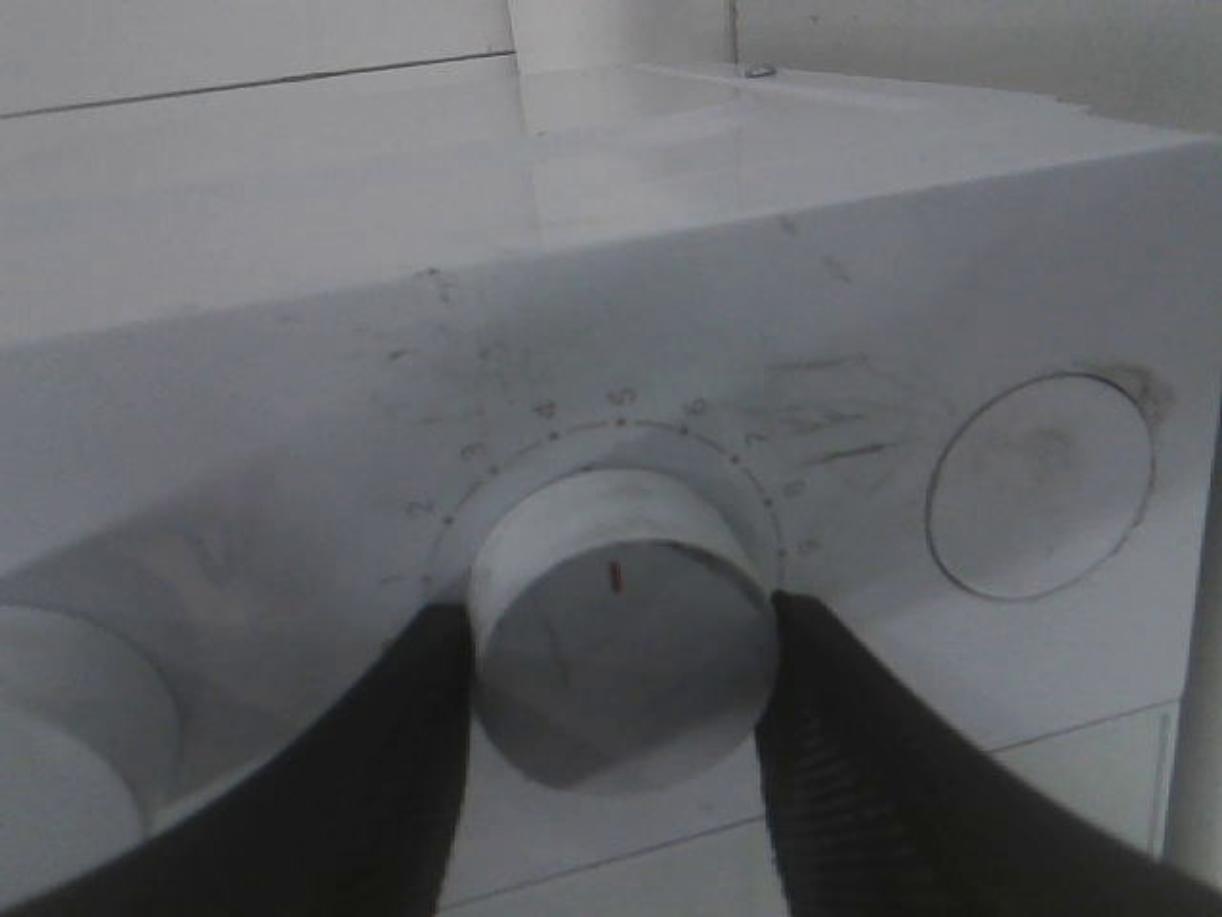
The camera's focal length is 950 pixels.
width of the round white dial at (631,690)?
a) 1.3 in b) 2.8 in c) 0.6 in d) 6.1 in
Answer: a) 1.3 in
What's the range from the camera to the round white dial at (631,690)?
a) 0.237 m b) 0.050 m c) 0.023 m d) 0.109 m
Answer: d) 0.109 m
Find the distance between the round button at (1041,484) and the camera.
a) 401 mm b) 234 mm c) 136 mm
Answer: c) 136 mm
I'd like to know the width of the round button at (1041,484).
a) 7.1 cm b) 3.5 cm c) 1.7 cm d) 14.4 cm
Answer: b) 3.5 cm
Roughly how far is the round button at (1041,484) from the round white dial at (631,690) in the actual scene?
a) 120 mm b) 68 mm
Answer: b) 68 mm
